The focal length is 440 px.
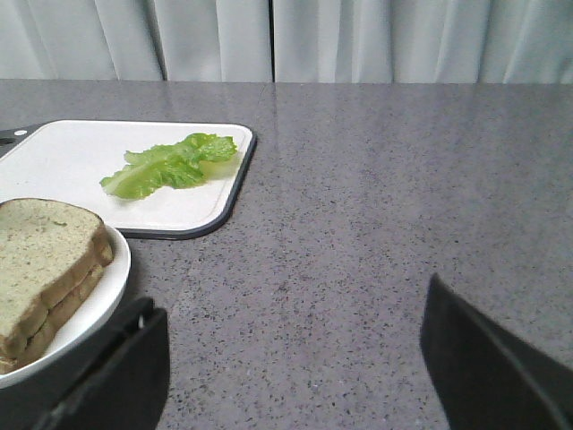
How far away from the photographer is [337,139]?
578 millimetres

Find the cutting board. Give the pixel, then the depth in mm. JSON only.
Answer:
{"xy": [72, 161], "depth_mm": 539}

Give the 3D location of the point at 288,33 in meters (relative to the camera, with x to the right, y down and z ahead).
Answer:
(0.008, -0.276, 0.716)

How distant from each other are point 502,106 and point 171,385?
23.26 inches

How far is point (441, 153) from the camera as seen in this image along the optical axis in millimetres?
539

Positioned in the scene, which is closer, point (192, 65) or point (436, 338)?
point (436, 338)

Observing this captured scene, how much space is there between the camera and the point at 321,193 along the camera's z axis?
0.48 metres

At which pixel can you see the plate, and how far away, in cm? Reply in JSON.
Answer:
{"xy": [99, 305], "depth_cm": 34.2}

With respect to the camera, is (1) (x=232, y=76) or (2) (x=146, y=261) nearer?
(2) (x=146, y=261)

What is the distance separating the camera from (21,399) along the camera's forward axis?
70 millimetres

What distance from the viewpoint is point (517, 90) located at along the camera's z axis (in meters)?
0.69

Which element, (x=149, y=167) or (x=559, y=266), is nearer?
(x=559, y=266)

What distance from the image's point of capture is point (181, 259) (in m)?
0.40

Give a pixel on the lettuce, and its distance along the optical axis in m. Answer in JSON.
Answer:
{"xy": [171, 165], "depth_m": 0.492}

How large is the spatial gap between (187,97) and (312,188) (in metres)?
0.33

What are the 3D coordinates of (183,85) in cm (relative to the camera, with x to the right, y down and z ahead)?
(-17.1, -20.3, 75.6)

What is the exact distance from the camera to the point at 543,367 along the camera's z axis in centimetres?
7.6

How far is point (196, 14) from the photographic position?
2.362 ft

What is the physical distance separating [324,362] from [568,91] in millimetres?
626

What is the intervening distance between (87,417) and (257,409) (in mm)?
225
